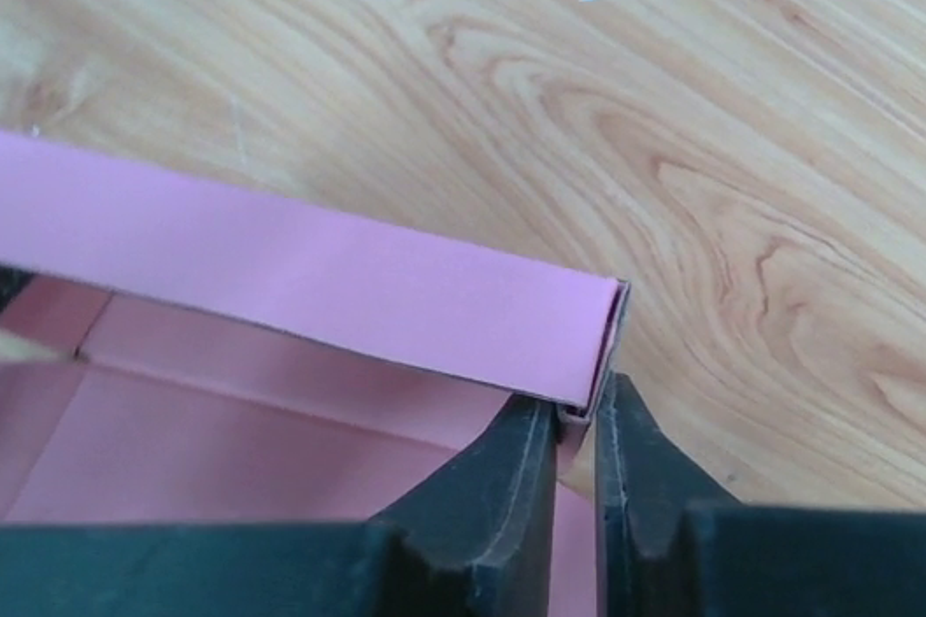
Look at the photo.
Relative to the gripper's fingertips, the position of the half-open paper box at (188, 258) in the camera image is higher.
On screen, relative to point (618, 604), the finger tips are higher.
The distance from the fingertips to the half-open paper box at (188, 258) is 0.07 m.
